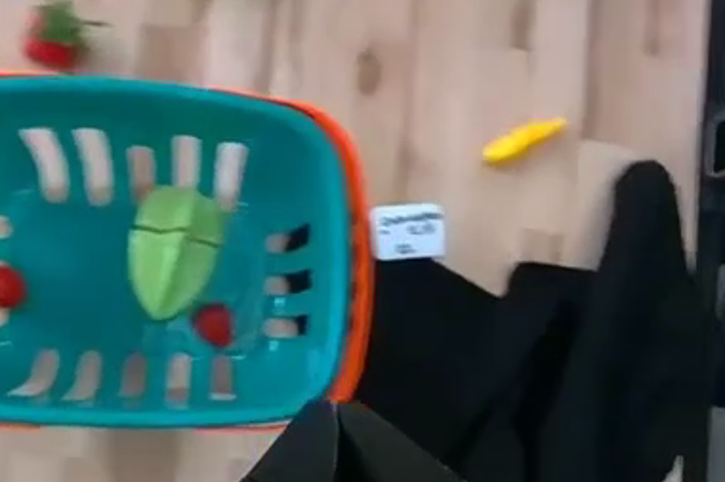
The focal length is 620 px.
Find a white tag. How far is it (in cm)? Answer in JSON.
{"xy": [409, 223], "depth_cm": 41.1}
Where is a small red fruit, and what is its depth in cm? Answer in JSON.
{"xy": [210, 319], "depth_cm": 37.4}
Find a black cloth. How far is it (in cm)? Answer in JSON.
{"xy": [540, 380], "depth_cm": 39.6}
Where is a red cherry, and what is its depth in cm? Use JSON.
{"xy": [2, 282], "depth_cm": 35.5}
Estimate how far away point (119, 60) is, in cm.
39.3
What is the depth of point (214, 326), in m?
0.38
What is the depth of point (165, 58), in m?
0.40
